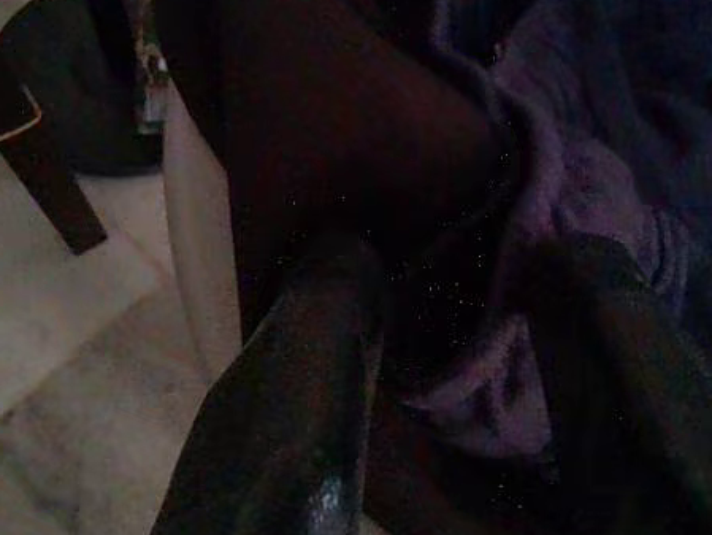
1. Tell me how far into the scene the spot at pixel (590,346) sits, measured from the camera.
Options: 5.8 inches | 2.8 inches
2.8 inches
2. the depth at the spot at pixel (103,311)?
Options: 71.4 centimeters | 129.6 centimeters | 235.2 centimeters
71.4 centimeters
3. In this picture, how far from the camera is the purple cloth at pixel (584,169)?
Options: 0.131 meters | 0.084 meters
0.131 meters
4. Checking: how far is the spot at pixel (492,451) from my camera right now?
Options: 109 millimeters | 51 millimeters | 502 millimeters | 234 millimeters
109 millimeters
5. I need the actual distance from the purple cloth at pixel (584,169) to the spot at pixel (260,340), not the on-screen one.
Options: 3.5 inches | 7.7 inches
3.5 inches
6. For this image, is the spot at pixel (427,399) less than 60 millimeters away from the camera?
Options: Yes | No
No
